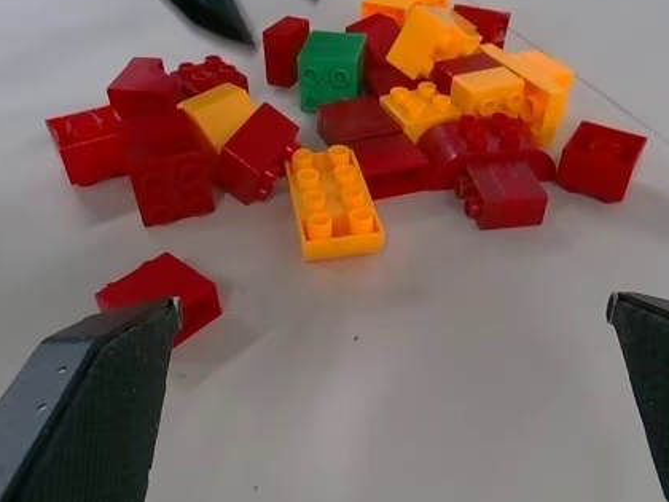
What's the camera depth reading for the long yellow-orange brick at <335, 200>? Measure in cm. Answer in JSON.
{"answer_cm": 25.7}
Need depth of pixel <508, 201> from the camera. Measure in cm. Answer in JSON.
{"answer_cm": 25.8}
In this picture, how far from the camera is pixel <120, 311>? Measure in cm. Answer in JSON.
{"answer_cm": 9.5}
Can you tell me which is farther away, pixel <139, 246> or pixel <386, 83>? Answer in JSON.
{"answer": "pixel <386, 83>"}
